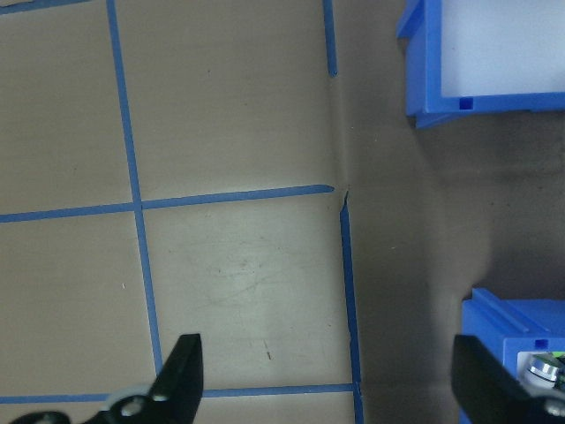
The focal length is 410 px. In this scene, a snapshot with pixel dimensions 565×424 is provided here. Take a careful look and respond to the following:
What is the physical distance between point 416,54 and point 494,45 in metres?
0.087

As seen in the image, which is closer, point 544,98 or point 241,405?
point 544,98

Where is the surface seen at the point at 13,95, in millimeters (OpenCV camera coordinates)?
(-328, -140, 490)

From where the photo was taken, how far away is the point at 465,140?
44.7 cm

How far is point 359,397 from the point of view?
49.0 cm

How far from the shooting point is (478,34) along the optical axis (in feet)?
1.376

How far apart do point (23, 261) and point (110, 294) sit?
121 millimetres

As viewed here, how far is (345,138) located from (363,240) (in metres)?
0.118

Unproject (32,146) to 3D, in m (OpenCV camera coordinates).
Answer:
(-0.308, -0.080, 0.495)

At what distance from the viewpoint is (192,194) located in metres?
0.483

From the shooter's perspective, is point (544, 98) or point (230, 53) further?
point (230, 53)

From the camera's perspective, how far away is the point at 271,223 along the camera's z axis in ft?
1.567

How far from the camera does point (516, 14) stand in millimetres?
413

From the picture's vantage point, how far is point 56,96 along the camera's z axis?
1.593 ft

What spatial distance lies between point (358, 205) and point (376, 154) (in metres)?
0.061

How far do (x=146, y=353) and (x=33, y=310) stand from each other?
0.510 ft

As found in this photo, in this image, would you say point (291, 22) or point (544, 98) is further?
point (291, 22)

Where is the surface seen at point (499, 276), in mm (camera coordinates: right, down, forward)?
(240, 73, 460)

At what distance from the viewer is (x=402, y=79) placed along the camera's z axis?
1.465ft

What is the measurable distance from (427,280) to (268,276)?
0.183 m

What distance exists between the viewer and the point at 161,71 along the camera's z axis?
1.545ft
